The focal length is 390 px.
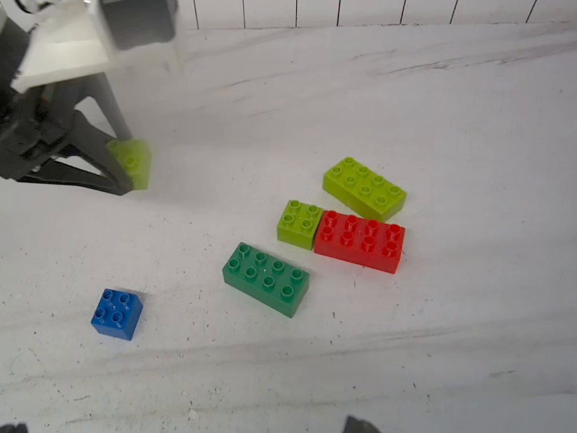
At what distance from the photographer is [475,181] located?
410 mm

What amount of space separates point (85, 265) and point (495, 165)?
0.40 meters

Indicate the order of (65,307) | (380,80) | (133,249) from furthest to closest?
(380,80) → (133,249) → (65,307)

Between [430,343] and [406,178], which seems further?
[406,178]

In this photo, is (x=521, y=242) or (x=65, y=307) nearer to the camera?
(x=65, y=307)

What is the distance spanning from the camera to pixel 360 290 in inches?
13.31

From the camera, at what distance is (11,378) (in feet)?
0.89

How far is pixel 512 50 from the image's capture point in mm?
531

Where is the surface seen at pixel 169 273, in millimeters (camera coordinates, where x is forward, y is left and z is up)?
(340, 111, -49)

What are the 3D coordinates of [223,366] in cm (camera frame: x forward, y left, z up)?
(29.2, 5.2, -10.8)

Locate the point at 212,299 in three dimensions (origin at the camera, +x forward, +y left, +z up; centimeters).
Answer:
(32.6, 6.7, -6.7)

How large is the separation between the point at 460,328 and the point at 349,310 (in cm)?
7.4

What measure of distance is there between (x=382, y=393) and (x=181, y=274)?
6.98 inches

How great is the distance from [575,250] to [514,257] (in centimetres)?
4.3

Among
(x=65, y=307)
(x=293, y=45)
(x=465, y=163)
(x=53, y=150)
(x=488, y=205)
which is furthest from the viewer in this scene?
(x=293, y=45)

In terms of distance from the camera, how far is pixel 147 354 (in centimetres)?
29.3

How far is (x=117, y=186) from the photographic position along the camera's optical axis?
25.9 centimetres

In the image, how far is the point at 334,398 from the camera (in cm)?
28.4

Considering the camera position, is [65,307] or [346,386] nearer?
[346,386]

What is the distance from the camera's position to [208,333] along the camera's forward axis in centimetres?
30.7

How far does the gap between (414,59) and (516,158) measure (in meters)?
0.17

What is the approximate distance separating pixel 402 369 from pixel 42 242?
0.34 metres

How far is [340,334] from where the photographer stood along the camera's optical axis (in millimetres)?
314
